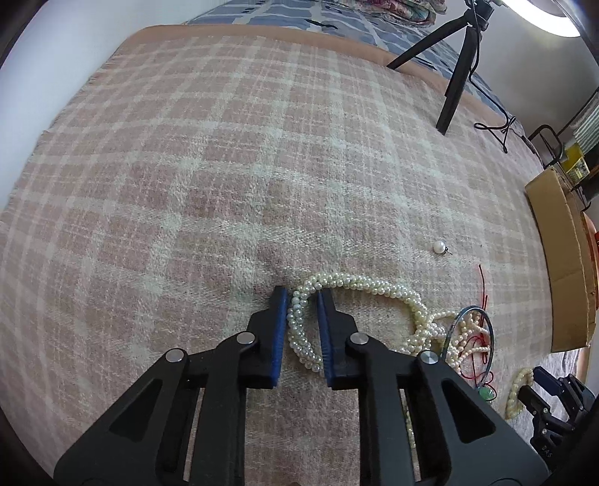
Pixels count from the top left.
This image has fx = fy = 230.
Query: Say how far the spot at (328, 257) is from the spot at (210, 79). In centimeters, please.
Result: About 19.9 cm, straight-line.
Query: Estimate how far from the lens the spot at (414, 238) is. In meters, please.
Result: 0.143 m or so.
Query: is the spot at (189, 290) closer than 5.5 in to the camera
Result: yes
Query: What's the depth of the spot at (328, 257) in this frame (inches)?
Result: Close to 5.0 in.
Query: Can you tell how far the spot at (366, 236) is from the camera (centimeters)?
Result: Depth: 13.7 cm.
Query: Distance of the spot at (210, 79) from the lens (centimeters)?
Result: It's 17.4 cm away.
